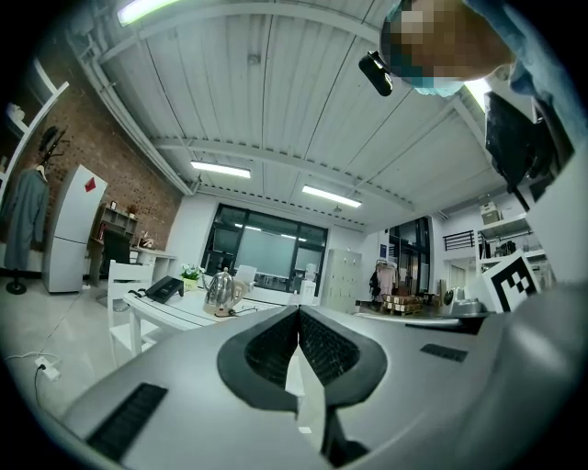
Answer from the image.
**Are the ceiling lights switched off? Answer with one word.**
No

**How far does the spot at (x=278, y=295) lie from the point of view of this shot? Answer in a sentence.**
The depth of the spot at (x=278, y=295) is 3.70 metres.

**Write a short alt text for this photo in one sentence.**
Fisheye view past a gripper's jaws into a bright room with a white table, a brick wall and a person leaning in at the top right.

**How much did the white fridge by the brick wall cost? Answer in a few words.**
The photo can't show that.

